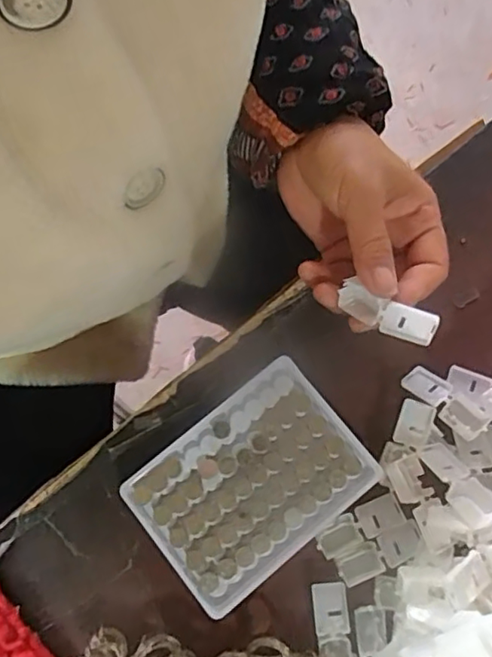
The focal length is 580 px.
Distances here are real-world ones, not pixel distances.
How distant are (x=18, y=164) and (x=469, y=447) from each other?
296 millimetres

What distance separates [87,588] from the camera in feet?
1.15

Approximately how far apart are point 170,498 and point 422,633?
6.01 inches

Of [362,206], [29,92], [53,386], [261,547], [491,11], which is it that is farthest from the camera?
[491,11]

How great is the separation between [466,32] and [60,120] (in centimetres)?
131.5

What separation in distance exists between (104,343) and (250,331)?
19.8cm

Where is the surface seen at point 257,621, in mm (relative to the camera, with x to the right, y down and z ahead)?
(7, 176, 347)

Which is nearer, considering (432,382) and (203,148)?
(203,148)

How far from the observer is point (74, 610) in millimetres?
348

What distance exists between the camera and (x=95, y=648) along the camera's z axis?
328mm

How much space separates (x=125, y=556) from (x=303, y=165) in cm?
25.5

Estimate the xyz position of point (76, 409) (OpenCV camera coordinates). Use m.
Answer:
(-0.151, 0.072, 0.519)

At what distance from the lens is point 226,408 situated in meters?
0.36

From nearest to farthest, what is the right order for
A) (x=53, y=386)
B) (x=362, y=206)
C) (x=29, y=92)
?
1. (x=29, y=92)
2. (x=362, y=206)
3. (x=53, y=386)

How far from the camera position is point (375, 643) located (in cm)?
34.0

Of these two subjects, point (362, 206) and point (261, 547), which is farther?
point (261, 547)

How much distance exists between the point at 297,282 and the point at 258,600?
0.660ft

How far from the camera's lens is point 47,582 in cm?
35.0

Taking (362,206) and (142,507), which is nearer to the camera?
(362,206)

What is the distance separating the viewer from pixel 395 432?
354 mm

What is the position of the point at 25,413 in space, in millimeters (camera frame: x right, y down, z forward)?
(-189, 73, 499)

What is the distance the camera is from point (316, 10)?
13.76 inches

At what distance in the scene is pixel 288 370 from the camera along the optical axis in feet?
1.19
